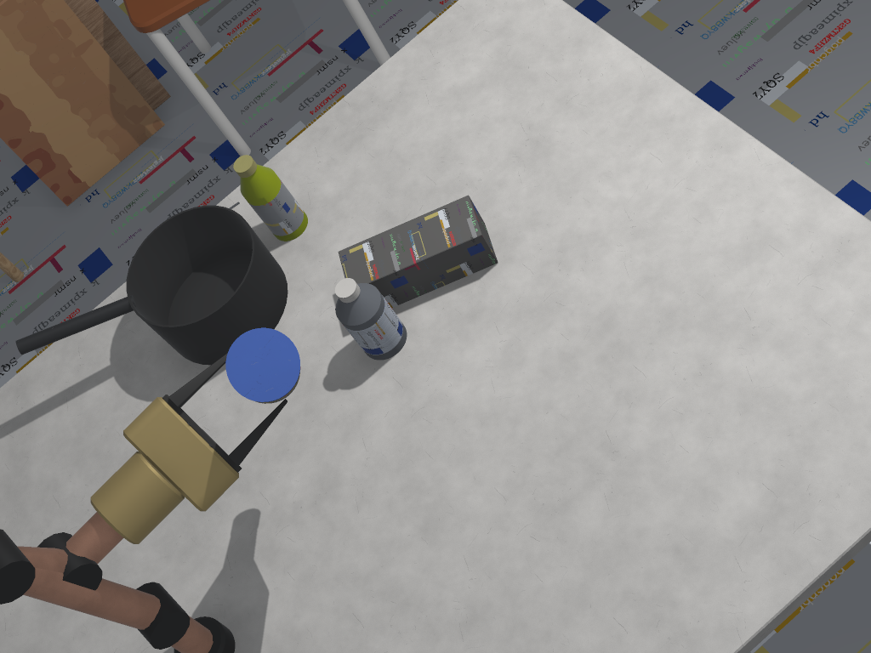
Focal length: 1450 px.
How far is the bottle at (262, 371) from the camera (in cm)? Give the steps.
Physical span ≈ 7.6 cm
Endpoints: (262, 328), (262, 402)
Apparent span = 402 − 328 = 74 px
Distance = focal length × physical span / apparent span = 1450 × 7.6 / 74 = 148.9 cm
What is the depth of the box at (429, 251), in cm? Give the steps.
Physical span ≈ 18.9 cm
Endpoints: (357, 282), (486, 227)
Apparent span = √((486 − 357)² + (282 − 227)²) = 140 px
Distance = focal length × physical span / apparent span = 1450 × 18.9 / 140 = 195.7 cm
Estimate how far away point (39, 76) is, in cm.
316.9
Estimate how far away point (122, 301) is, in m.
2.035
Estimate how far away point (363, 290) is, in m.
1.894
